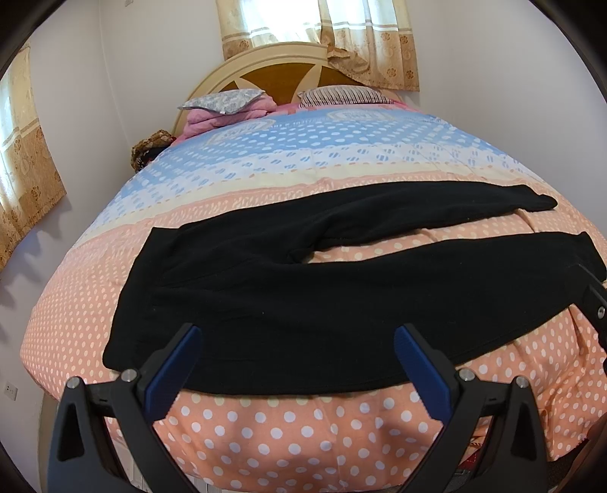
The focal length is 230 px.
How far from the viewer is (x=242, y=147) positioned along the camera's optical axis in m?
0.716

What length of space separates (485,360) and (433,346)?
6.5 cm

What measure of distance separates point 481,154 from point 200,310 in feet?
2.723

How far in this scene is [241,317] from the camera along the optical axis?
23.7 cm

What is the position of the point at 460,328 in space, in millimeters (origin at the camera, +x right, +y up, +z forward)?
(165, -70, 185)

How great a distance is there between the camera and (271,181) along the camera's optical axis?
474 mm

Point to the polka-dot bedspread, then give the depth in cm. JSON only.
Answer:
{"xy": [303, 428], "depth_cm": 15.9}

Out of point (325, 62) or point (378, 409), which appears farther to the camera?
point (325, 62)

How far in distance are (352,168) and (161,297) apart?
431mm

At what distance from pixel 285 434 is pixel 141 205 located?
2.092 ft

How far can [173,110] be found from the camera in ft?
4.812

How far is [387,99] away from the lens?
124.7 centimetres

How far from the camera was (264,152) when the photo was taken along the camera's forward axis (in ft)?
2.065

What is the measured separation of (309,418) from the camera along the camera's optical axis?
16.5cm

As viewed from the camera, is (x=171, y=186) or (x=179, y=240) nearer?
(x=179, y=240)

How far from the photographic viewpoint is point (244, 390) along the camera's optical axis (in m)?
0.185

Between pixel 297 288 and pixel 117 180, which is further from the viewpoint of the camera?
pixel 117 180

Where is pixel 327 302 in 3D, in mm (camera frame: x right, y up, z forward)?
(32, -45, 236)
